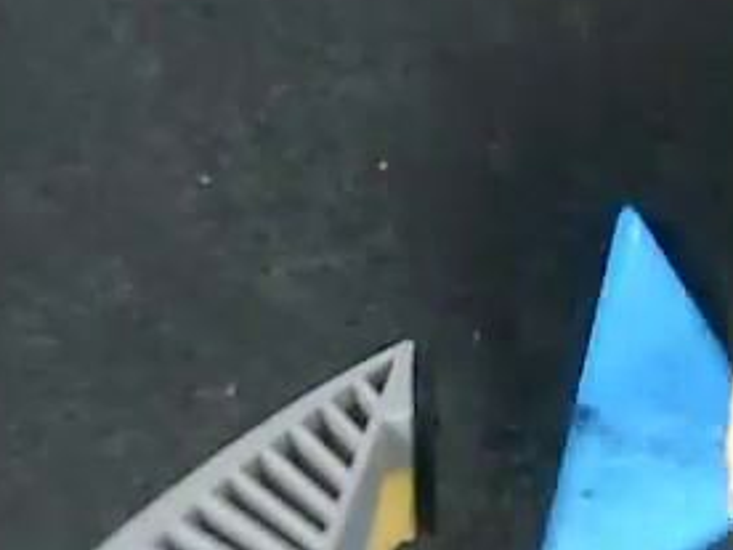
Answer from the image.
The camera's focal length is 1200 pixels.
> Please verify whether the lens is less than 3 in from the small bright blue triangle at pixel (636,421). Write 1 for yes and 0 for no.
0
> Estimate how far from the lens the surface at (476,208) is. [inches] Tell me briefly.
About 4.6 in from the camera.
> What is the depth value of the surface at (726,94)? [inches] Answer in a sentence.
The camera is 4.4 in from the surface at (726,94).
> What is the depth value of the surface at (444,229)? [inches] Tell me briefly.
4.7 in.
